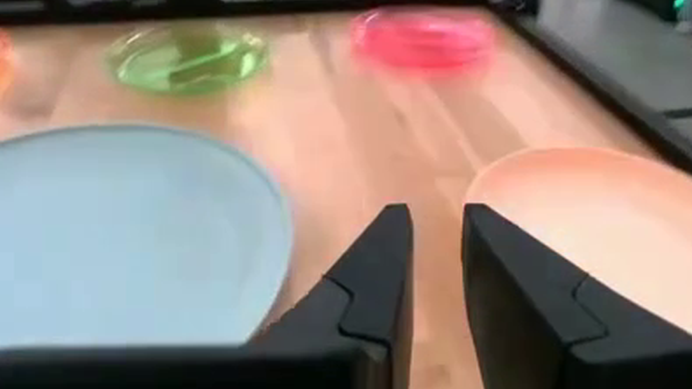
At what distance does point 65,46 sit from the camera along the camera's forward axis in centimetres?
58.7

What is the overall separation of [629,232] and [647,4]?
3480 mm

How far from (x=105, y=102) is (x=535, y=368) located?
1.612 ft

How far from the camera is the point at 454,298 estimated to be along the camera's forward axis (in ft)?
1.051

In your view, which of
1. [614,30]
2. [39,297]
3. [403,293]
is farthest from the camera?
[614,30]

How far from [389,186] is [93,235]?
190mm

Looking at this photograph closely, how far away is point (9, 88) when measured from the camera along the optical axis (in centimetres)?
51.5

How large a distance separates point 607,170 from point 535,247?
37.3cm

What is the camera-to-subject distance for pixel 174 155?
414mm

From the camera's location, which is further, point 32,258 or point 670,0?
point 670,0

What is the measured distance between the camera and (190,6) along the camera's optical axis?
645mm

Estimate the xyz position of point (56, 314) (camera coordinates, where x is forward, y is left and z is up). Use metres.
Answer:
(0.303, 0.146, -0.060)

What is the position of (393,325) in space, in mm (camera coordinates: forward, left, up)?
(68, -6, -15)

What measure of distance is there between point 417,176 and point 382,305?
34.6cm

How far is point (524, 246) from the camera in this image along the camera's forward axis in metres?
0.085

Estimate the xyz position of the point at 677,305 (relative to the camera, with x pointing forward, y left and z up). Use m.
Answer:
(0.323, -0.191, -0.064)

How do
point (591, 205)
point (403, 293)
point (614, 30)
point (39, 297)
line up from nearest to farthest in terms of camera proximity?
point (403, 293) → point (39, 297) → point (591, 205) → point (614, 30)

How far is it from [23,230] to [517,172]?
12.77 inches

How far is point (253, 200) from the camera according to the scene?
372mm

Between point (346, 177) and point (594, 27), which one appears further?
point (594, 27)

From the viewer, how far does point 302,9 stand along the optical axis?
2.204 feet

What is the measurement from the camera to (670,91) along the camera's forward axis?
8.155ft

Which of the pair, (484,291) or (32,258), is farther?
(32,258)
